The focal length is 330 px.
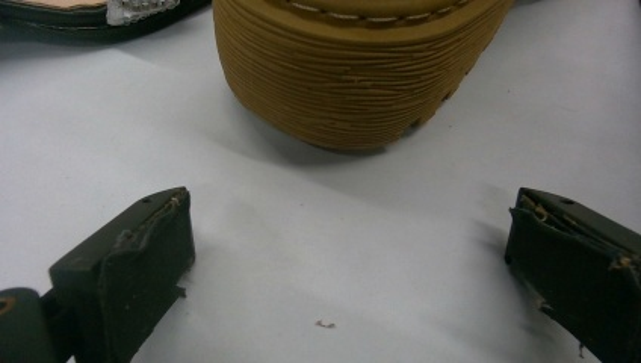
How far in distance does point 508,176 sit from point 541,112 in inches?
1.38

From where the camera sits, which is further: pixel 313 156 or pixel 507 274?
pixel 313 156

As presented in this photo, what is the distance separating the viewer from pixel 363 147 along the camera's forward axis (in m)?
0.106

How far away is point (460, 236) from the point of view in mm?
101

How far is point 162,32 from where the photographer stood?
0.494 ft

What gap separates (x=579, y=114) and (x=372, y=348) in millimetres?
117

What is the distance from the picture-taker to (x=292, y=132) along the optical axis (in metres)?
0.106

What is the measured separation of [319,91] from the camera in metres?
0.088

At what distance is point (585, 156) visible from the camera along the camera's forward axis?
11.6cm

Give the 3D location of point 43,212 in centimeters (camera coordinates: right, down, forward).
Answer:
(-9.0, 1.0, 10.6)

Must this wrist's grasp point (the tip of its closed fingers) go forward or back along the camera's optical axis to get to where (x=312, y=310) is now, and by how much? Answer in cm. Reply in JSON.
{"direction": "back", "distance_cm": 2.2}

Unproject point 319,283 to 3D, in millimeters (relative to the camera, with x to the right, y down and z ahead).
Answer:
(0, 30, 94)

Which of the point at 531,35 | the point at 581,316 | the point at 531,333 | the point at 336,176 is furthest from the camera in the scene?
the point at 531,35

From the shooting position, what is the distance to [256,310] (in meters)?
0.091

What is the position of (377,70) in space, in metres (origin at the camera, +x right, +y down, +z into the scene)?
(0.014, -0.028, 0.083)

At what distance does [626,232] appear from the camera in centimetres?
6.5

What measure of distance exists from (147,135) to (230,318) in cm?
7.4

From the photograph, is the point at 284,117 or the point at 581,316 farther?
the point at 284,117

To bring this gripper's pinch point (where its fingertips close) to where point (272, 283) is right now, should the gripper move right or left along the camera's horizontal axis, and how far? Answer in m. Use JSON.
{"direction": "left", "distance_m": 0.022}

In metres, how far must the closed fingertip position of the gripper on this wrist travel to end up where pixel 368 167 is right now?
0.014

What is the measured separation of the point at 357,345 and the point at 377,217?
1.49 inches

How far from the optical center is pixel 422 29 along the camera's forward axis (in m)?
0.080

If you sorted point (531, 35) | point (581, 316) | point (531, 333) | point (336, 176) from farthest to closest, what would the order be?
point (531, 35)
point (336, 176)
point (531, 333)
point (581, 316)

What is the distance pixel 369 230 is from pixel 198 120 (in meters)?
0.076

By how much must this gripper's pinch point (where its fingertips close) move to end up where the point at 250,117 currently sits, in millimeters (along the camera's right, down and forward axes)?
(-35, -31, 13)

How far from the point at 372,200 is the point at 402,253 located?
0.76 inches

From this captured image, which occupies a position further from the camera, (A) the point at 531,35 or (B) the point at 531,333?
(A) the point at 531,35
